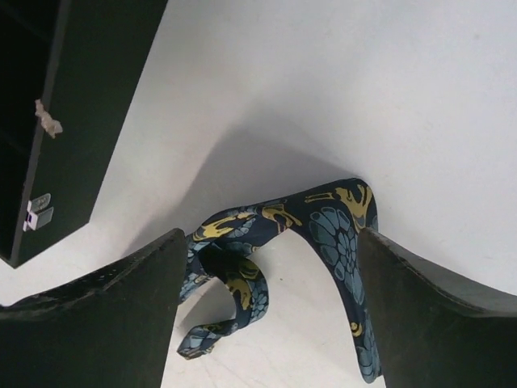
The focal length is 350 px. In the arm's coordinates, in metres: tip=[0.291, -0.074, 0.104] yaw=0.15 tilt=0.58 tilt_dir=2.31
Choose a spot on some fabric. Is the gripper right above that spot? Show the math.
Fabric: pixel (327, 212)
Where the gripper would land: (321, 164)
Gap right in the image ≈ 0.014 m
Gap up in the image ≈ -0.011 m
Image right, in the arm's axes = (cos(yaw), sin(yaw)) = (cos(0.15), sin(0.15)) = (0.989, 0.149)
Image up, in the arm's axes = (-sin(yaw), cos(yaw)) = (-0.149, 0.989)
Move = gap right * image right + gap up * image up = 0.014 * (0.989, 0.149) + (-0.011) * (-0.149, 0.989) = (0.015, -0.009) m
Goal = tip + move = (0.291, -0.074) + (0.015, -0.009) = (0.306, -0.083) m
Length of the move = sqrt(0.015^2 + (-0.009)^2) = 0.017 m
Lined up (within 0.02 m)? 0.017 < 0.02, so yes
